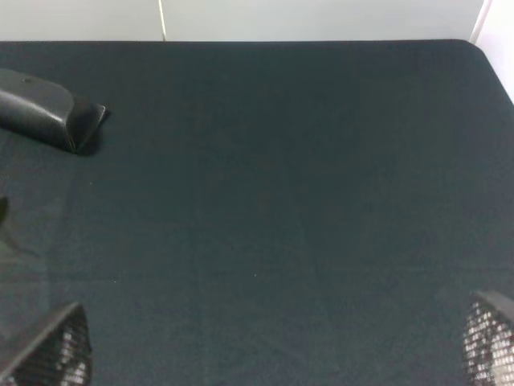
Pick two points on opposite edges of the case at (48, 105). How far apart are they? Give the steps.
Real span: about 5.9 cm
Endpoints: (36, 139), (56, 83)
Span in pixels = sqrt((56 - 36)^2 + (139 - 83)^2) = 59 px
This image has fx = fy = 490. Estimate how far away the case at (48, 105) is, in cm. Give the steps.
Depth = focal length * real span / span in pixels = 490 * 5.9 / 59 = 49.0 cm
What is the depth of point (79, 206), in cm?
44.3
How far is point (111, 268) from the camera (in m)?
0.40
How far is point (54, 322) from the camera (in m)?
0.10
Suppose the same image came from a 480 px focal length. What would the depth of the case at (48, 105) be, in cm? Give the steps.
Depth = focal length * real span / span in pixels = 480 * 5.9 / 59 = 48.0 cm
